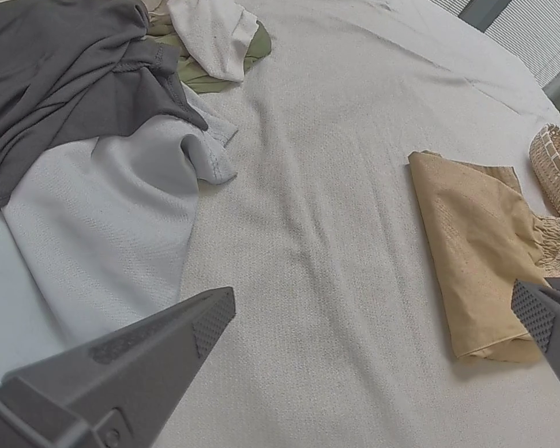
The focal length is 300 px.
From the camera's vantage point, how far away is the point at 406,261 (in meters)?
0.277

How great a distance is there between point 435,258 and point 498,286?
70mm

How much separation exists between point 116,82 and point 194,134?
7.7 centimetres

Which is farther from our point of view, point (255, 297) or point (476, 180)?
point (476, 180)

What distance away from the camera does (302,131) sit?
0.996ft

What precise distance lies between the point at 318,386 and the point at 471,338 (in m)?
0.136

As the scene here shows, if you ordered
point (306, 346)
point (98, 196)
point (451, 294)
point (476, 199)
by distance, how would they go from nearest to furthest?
point (98, 196)
point (306, 346)
point (451, 294)
point (476, 199)

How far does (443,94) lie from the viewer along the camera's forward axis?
45.2 cm

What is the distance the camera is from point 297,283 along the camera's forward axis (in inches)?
9.38

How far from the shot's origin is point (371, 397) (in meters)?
0.212

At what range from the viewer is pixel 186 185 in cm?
22.8

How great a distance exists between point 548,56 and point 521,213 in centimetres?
162.3

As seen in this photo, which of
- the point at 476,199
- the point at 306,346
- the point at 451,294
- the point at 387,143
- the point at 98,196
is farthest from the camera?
the point at 387,143

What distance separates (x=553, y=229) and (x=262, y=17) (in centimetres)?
51.9

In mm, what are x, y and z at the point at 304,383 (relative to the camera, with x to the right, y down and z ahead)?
(12, 111, 205)

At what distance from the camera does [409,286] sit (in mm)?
265

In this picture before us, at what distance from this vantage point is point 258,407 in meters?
0.190

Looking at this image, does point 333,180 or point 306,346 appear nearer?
point 306,346

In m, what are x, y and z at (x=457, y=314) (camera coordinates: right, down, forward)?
(0.151, 0.090, 0.240)

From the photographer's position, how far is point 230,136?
26.9cm

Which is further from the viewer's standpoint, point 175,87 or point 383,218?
point 383,218

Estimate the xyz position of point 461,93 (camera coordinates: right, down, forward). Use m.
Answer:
(0.361, -0.255, 0.486)

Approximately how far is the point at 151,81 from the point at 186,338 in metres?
0.204
